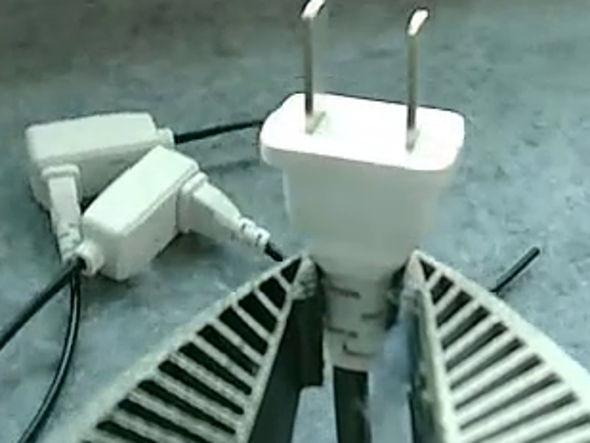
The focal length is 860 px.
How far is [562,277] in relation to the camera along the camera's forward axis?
339 millimetres

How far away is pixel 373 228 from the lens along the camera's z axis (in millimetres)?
113

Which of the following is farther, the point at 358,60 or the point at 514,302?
the point at 358,60

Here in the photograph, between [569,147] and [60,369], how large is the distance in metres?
0.255

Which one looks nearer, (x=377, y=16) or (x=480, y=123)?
(x=480, y=123)

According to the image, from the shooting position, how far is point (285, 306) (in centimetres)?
11.7

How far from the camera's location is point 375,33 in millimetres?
477

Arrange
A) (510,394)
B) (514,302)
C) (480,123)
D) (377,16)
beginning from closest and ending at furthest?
(510,394) < (514,302) < (480,123) < (377,16)

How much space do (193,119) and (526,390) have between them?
32.0 centimetres

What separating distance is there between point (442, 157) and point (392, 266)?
0.023 metres

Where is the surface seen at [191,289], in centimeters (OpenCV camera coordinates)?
(-3.7, 2.4, 32.0)

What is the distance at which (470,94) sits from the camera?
439mm

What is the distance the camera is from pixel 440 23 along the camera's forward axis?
49.2 cm

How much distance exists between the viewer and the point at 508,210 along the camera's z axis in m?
0.370

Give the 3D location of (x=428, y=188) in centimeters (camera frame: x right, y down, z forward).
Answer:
(1.6, -0.4, 10.3)

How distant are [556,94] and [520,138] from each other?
0.169 ft

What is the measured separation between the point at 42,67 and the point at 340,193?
34.3 centimetres

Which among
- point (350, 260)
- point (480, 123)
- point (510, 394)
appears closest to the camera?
point (510, 394)

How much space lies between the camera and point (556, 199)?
0.379 meters

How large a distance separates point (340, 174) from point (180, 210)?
9.18 inches

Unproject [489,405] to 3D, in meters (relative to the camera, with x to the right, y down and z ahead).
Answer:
(0.021, 0.020, 0.094)

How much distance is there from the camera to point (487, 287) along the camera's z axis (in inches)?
13.06

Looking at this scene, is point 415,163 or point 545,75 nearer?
point 415,163
